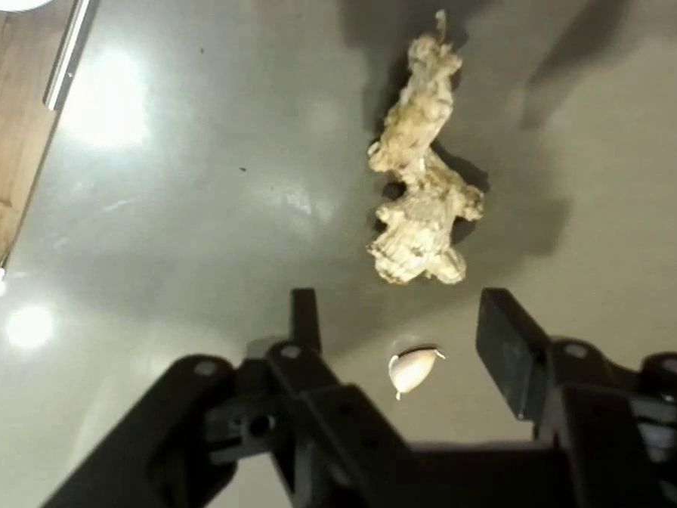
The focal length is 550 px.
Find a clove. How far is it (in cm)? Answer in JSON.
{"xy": [411, 370], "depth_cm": 29.4}
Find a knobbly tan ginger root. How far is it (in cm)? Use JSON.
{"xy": [420, 174], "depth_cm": 20.8}
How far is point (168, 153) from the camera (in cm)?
21.4
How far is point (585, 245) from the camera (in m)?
0.253
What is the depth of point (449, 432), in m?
0.344
